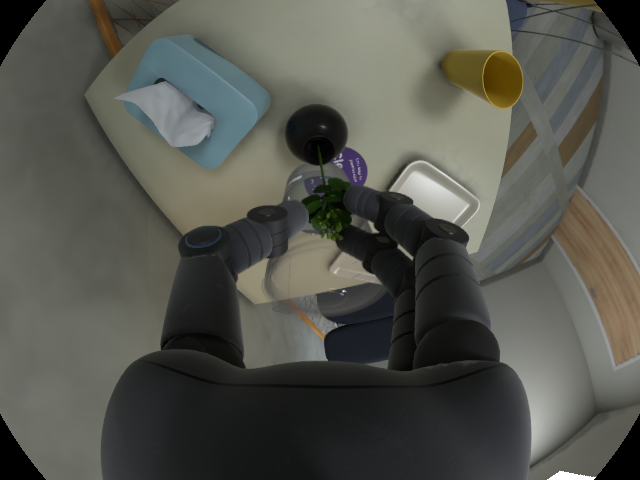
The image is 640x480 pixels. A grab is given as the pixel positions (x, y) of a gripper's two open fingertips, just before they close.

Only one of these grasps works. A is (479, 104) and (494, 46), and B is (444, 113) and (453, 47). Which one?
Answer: A

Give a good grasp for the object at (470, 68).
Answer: [[483, 107], [490, 42]]

